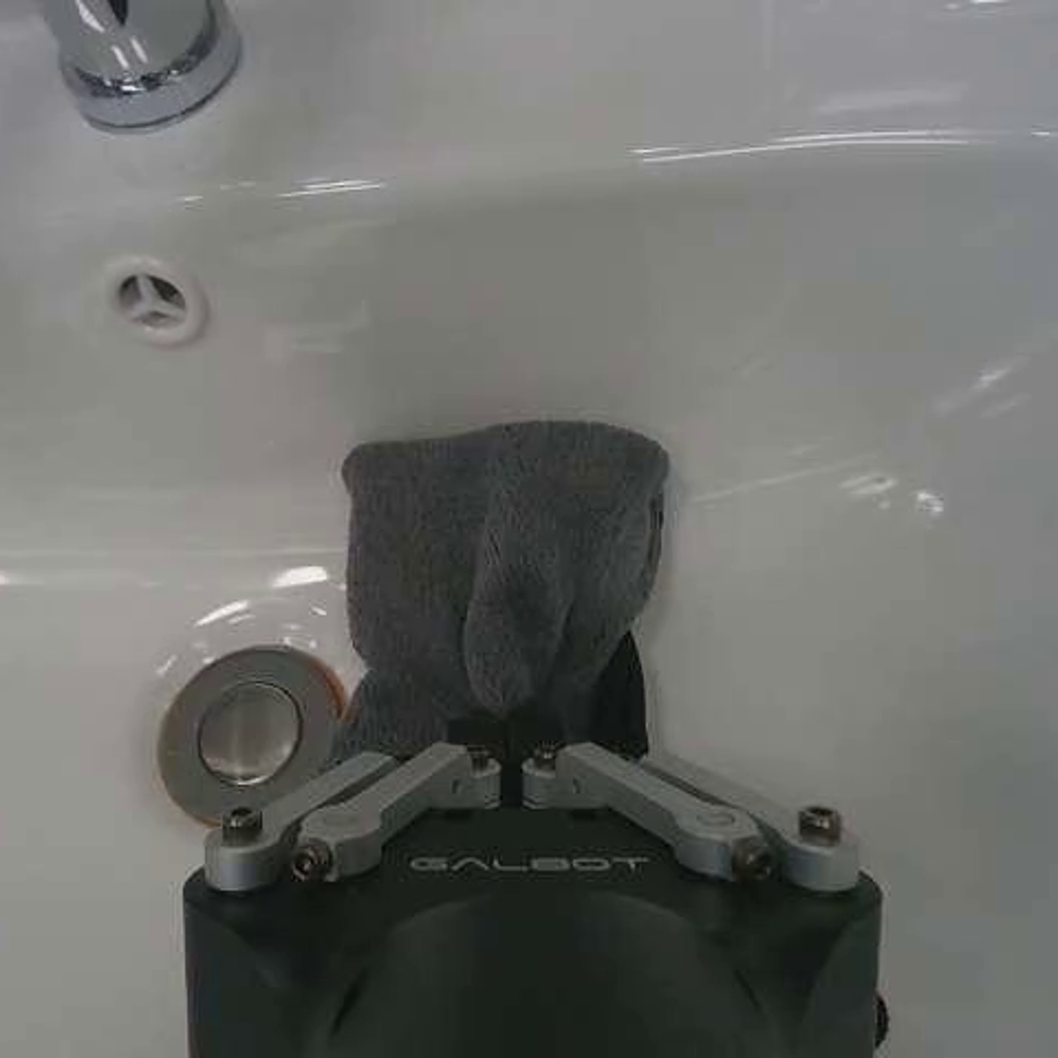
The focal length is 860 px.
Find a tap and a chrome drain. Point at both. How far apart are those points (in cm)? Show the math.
Tap: at (142, 49), depth ≈ 21.0 cm
Chrome drain: at (243, 735), depth ≈ 26.4 cm
Gap across the image ≈ 18.2 cm
Depth gap = 26.4 - 21.0 = 5.4 cm
Total distance = √(gap across the image² + depth gap²) = √(18.2² + 5.4²) = 19.0 cm
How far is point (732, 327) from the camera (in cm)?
21.3
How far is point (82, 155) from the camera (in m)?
0.218
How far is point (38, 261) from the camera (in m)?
0.214
